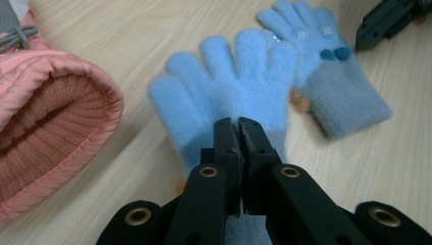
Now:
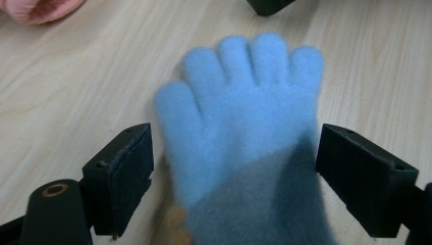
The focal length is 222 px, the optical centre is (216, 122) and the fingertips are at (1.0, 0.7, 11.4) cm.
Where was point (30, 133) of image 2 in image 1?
[165, 29]
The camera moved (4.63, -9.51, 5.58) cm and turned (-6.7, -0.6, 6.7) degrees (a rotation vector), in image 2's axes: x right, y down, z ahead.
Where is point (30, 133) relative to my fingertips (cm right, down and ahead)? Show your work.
Match in image 1: (165, 29)
Lens distortion: small
Corrected for the turn = (165, 29) rotated by (6.7, 0.6, -6.7) degrees = (152, 4)
Disparity in y = 4 − 133 = -129 px
Pixels from centre = 4 − 122 = -118 px
Depth = (focal length × move down − pixels from centre × move ahead) / disparity = (222 × (-9.51) − (-118) × 5.58) / (-129) = (-2111.22 − (-658.44)) / (-129) = -1452.78 / (-129) = 11.3 cm
Right of the camera = (x − centre x) × depth / focal length = (30 − 216) × 11.3 / 222 = -9.5 cm
Down from the camera = (y − centre y) × depth / focal length = (133 − 122) × 11.3 / 222 = 0.6 cm
Offset = (right, down, depth) − fingertips = (-9.5, 0.6, 11.3) − (1.0, 0.7, 11.4) = (-10.5, -0.1, -0.1) cm
Between the fingers? no
